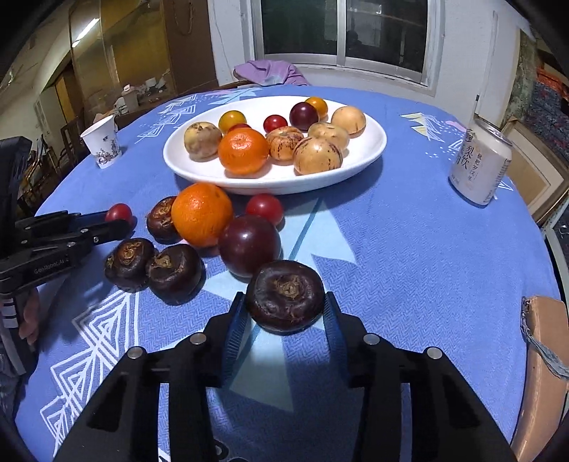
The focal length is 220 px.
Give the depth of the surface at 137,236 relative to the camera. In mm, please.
~171mm
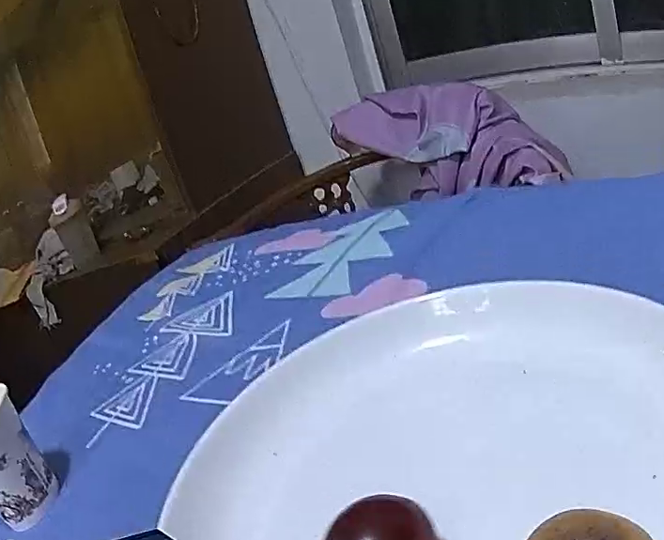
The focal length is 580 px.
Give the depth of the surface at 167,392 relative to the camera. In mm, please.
~424mm
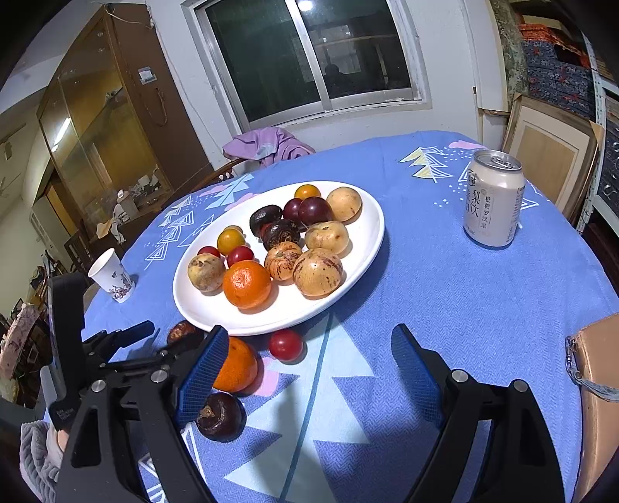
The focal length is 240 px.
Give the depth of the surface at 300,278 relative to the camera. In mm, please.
~202mm
